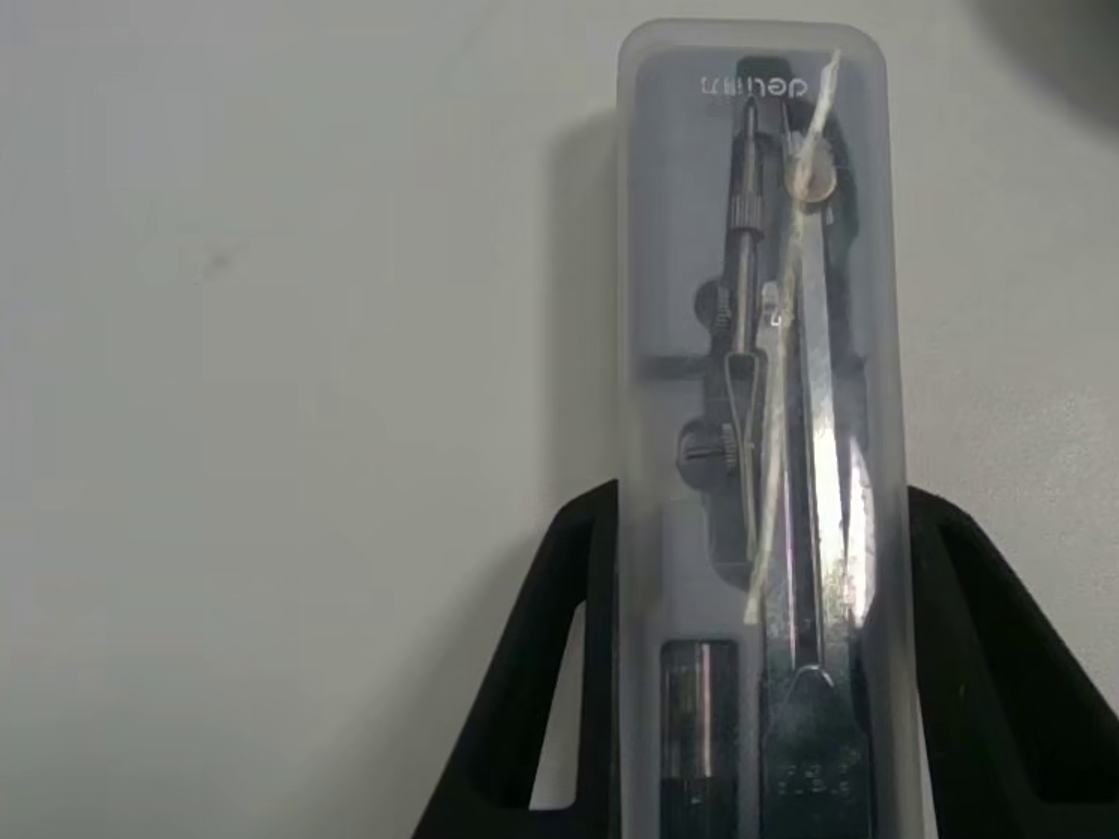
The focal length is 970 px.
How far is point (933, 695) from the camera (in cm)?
10.2
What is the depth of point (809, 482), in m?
0.114
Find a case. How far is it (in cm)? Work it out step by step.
Position in the image: (765, 685)
Endpoints: (620, 534), (907, 527)
Span in pixels = √((907 − 620)² + (534 − 527)²) = 287 px
True span ≈ 3.4 cm
Depth = focal length × true span / span in pixels = 970 × 3.4 / 287 = 11.5 cm
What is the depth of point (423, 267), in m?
0.152
